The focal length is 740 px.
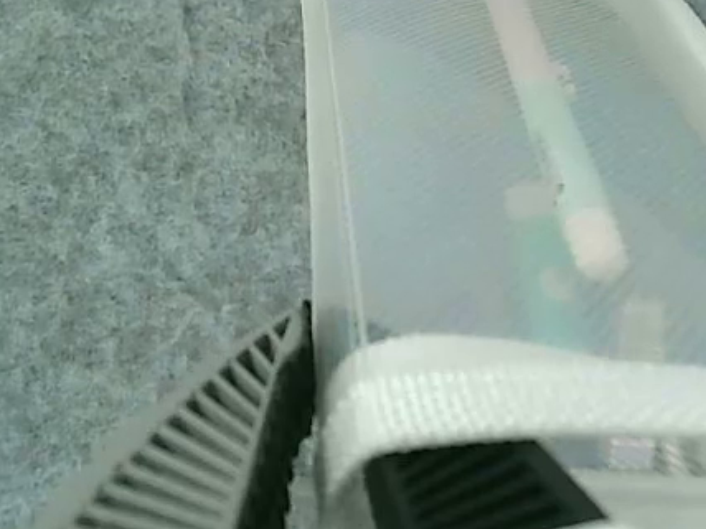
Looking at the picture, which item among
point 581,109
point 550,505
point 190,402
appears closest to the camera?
point 550,505

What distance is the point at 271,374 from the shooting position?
11.1 centimetres

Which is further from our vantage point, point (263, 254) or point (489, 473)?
point (263, 254)

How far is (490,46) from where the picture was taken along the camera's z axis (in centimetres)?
25.0

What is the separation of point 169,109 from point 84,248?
0.055 m

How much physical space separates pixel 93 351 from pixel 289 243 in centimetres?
7.4

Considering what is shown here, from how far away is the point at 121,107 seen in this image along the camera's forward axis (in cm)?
25.7

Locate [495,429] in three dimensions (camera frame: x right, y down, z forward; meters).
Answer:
(0.018, 0.021, 0.094)

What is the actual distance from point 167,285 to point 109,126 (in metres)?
0.057

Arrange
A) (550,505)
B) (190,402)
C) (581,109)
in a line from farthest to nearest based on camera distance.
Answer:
(581,109) → (190,402) → (550,505)

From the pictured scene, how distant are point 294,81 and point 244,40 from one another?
0.86 inches

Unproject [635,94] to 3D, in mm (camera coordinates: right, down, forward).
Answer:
(99, -60, 256)

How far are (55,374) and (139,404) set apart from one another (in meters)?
0.029

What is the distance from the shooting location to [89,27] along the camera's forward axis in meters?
0.256

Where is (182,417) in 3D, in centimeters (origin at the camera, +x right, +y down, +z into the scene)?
(-2.3, 2.0, 10.1)

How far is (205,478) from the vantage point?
0.298 ft

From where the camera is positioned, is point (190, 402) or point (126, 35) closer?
point (190, 402)

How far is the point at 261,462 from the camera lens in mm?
95

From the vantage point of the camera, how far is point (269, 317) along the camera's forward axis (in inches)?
10.25

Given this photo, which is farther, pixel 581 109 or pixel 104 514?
pixel 581 109

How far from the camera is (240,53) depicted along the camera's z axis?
0.259 meters

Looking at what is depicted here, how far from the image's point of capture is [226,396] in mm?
106

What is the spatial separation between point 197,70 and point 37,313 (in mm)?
98
